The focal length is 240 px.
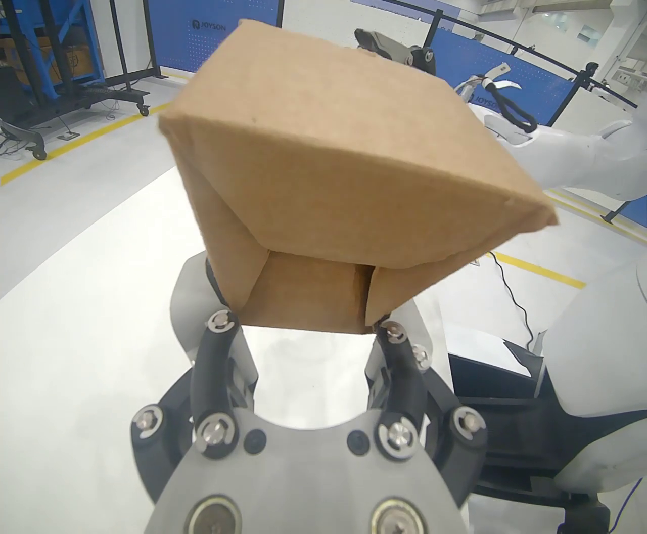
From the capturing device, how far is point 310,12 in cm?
212.0

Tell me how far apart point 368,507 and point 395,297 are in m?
0.060

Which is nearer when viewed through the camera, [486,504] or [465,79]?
[486,504]

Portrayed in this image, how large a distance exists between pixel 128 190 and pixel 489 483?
1.963m

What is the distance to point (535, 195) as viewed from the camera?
0.048 meters

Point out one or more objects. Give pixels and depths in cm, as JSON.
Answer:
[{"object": "carton", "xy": [334, 166], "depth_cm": 4.6}]

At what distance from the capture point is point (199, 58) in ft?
8.628

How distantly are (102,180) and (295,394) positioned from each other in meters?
1.771

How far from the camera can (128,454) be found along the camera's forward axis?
210mm

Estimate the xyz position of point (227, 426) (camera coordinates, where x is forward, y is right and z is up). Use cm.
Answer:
(6.0, -2.1, -3.9)

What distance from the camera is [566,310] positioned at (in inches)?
13.82

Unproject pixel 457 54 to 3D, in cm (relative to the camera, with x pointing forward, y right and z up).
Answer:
(208.3, 137.6, 202.0)

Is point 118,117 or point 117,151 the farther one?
point 118,117

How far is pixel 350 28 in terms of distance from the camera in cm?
213.7

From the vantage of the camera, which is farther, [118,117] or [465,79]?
[465,79]

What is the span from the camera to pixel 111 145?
64.46 inches

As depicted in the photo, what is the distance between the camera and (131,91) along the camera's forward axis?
2017 millimetres

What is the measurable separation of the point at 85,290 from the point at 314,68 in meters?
0.384
